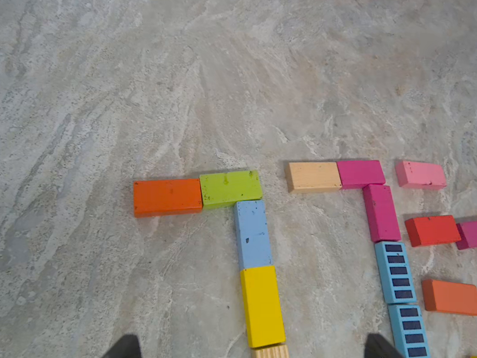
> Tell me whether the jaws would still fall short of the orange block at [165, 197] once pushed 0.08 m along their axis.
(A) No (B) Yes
B
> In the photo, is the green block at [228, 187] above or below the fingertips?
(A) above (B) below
A
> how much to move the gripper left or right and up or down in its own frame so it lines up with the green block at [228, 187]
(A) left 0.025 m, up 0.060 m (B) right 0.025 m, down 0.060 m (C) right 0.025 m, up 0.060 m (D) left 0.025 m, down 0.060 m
D
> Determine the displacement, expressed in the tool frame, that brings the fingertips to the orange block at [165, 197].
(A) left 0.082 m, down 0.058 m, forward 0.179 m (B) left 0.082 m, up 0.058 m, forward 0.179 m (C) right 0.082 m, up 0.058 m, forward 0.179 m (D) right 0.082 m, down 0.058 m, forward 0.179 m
A
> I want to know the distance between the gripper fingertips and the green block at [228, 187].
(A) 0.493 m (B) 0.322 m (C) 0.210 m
C
